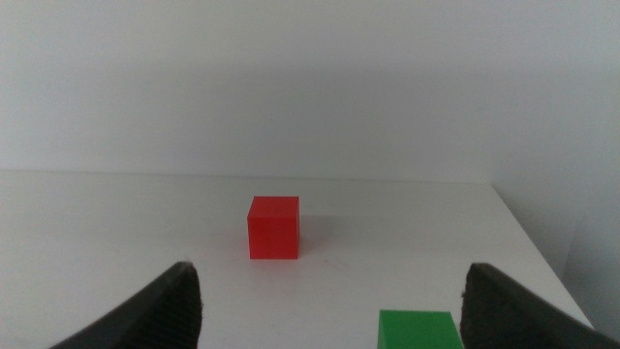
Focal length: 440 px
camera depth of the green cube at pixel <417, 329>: 28 centimetres.
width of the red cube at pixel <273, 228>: 5 centimetres.
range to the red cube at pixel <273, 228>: 44 centimetres.
